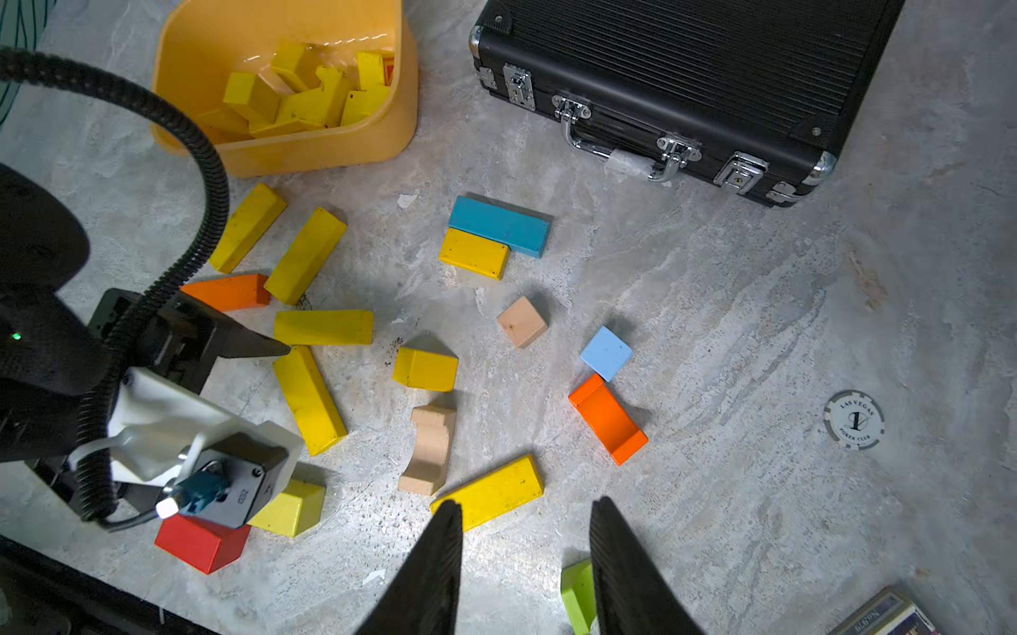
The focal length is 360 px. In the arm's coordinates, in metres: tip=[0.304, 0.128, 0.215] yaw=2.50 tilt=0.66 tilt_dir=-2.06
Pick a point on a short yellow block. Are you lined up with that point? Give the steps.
Short yellow block: pixel (287, 283)
Spot straight below the gripper: (544, 428)
Error right in the picture ≈ -0.241 m
Error up in the picture ≈ 0.120 m
Picture right, in the arm's axes = (cos(yaw), sin(yaw)) = (cos(2.50), sin(2.50)) = (-0.801, 0.598)
Picture up, in the arm's axes = (-sin(yaw), cos(yaw)) = (-0.598, -0.801)
Move = error right · picture right + error up · picture up = -0.241 · (-0.801, 0.598) + 0.120 · (-0.598, -0.801) = (0.121, -0.240) m
Goal = tip + move = (0.304, 0.128) + (0.121, -0.240) = (0.425, -0.112) m
Length of the move = √(0.121² + (-0.240)²) = 0.269 m
Lined up (within 0.02 m)? 0.269 ≥ 0.02, so no
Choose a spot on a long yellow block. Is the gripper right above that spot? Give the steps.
Long yellow block: pixel (503, 490)
Spot straight below the gripper: (544, 428)
Error right in the picture ≈ -0.033 m
Error up in the picture ≈ -0.045 m
Picture right, in the arm's axes = (cos(yaw), sin(yaw)) = (cos(2.50), sin(2.50)) = (-0.801, 0.598)
Picture up, in the arm's axes = (-sin(yaw), cos(yaw)) = (-0.598, -0.801)
Move = error right · picture right + error up · picture up = -0.033 · (-0.801, 0.598) + (-0.045) · (-0.598, -0.801) = (0.053, 0.016) m
Goal = tip + move = (0.304, 0.128) + (0.053, 0.016) = (0.357, 0.144) m
Length of the move = √(0.053² + 0.016²) = 0.055 m
Lined up (within 0.02 m)? 0.055 ≥ 0.02, so no
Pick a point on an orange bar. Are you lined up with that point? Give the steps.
Orange bar: pixel (609, 422)
Spot straight below the gripper: (544, 428)
Error right in the picture ≈ 0.053 m
Error up in the picture ≈ 0.007 m
Picture right, in the arm's axes = (cos(yaw), sin(yaw)) = (cos(2.50), sin(2.50)) = (-0.801, 0.598)
Picture up, in the arm's axes = (-sin(yaw), cos(yaw)) = (-0.598, -0.801)
Move = error right · picture right + error up · picture up = 0.053 · (-0.801, 0.598) + 0.007 · (-0.598, -0.801) = (-0.047, 0.026) m
Goal = tip + move = (0.304, 0.128) + (-0.047, 0.026) = (0.257, 0.154) m
Length of the move = √((-0.047)² + 0.026²) = 0.054 m
Lined up (within 0.02 m)? 0.054 ≥ 0.02, so no
